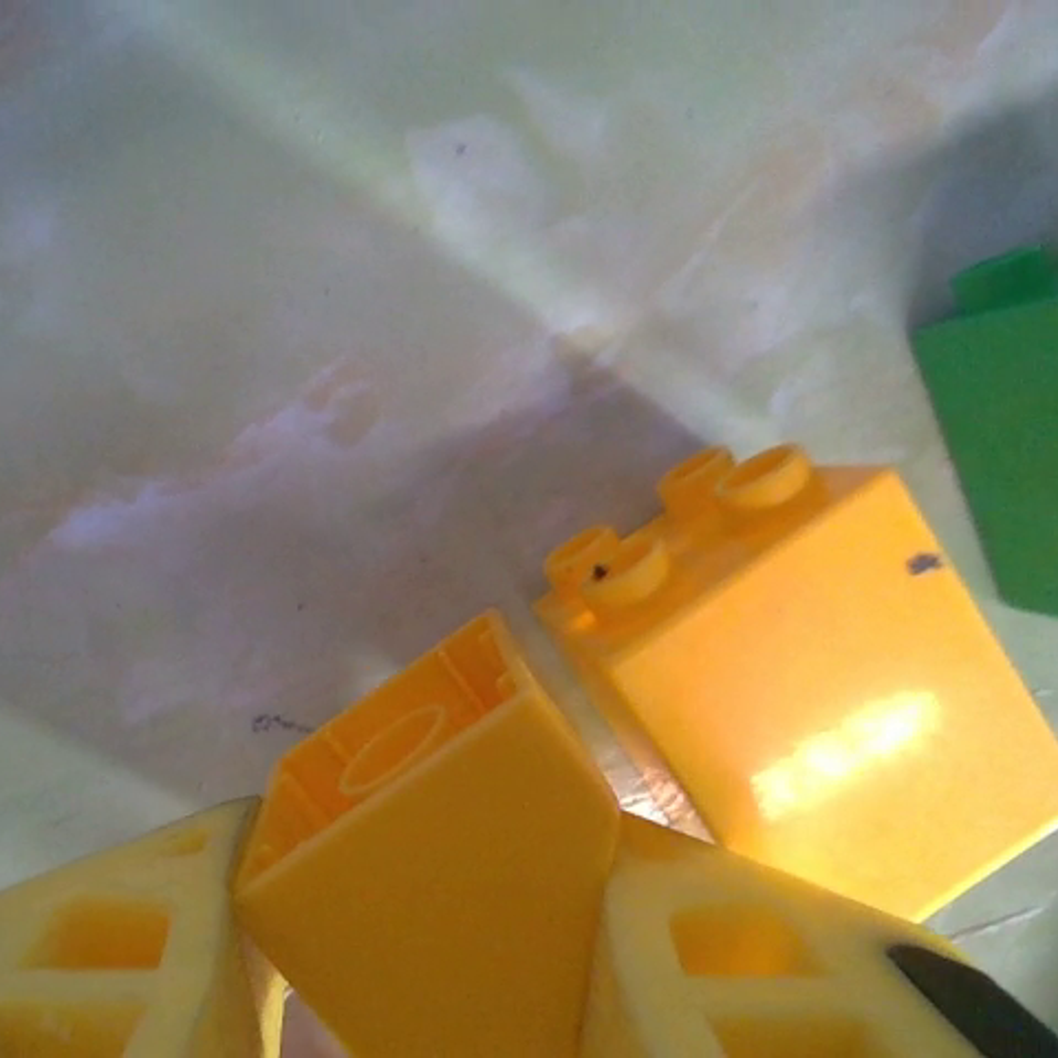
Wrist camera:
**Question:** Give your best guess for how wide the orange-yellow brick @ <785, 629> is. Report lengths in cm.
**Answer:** About 3 cm

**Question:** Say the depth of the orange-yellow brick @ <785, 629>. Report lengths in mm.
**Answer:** About 77 mm

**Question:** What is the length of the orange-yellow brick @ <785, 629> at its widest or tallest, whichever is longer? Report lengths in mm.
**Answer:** About 50 mm

